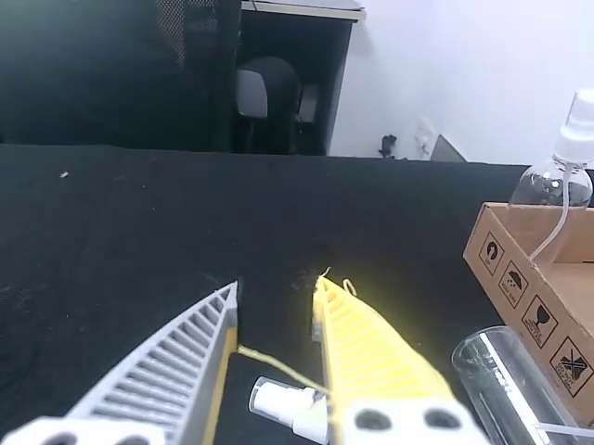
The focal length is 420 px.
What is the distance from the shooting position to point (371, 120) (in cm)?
173.6

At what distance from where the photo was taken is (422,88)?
1481mm

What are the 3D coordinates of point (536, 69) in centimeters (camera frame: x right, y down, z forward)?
(57.9, -35.0, 98.7)

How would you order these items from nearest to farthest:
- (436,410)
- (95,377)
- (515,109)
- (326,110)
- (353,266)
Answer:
(436,410) → (95,377) → (353,266) → (515,109) → (326,110)

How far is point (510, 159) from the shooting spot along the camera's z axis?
1096 millimetres

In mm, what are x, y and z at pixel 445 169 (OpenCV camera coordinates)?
(208, -67, 562)

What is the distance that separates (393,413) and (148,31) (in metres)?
0.675

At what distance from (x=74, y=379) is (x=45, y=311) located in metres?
0.070

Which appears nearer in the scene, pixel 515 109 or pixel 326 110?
pixel 515 109

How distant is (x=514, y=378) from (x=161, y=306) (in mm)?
251

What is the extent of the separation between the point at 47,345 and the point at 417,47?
4.979 ft

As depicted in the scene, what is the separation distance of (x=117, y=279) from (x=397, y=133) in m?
1.550

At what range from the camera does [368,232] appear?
17.12 inches

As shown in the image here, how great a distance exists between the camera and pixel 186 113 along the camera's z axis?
2.348 ft

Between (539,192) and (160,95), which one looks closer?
(539,192)

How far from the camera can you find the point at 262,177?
0.510 m

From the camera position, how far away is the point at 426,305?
0.356 m

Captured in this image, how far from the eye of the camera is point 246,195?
1.562ft

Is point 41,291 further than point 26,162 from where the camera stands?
No

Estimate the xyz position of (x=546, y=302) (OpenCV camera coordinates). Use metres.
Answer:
(0.177, 0.057, 0.292)

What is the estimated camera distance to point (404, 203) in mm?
485

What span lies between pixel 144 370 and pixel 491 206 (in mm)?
345

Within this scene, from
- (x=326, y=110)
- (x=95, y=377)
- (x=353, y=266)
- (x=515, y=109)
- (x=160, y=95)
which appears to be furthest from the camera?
(x=326, y=110)
